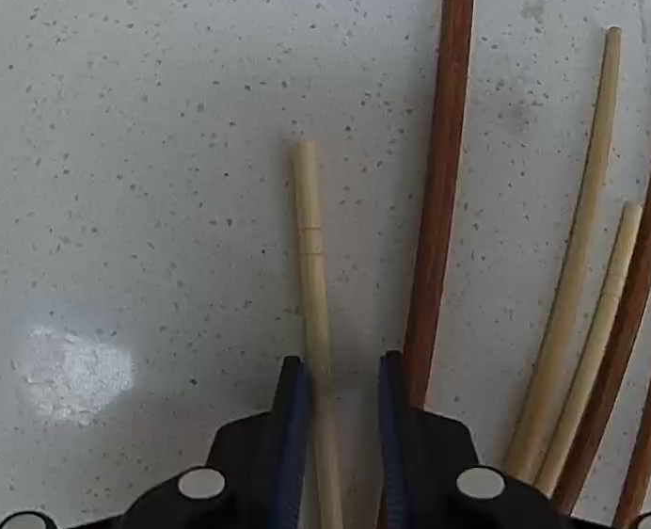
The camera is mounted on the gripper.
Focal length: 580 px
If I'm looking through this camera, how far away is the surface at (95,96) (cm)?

12.7 centimeters

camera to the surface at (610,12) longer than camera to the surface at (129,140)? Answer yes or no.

yes

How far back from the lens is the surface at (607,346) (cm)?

14.6 centimeters

